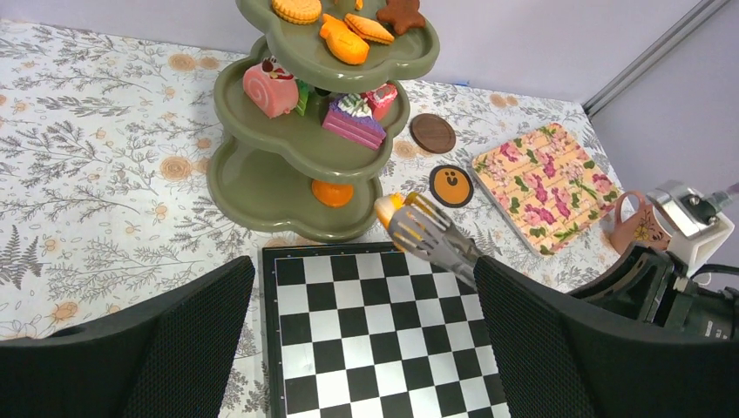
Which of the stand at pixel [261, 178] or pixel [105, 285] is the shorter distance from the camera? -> pixel [105, 285]
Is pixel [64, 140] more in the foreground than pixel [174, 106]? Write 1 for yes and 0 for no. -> 1
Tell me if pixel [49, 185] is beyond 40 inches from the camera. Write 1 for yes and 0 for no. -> 0
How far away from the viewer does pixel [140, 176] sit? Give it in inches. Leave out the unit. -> 19.1
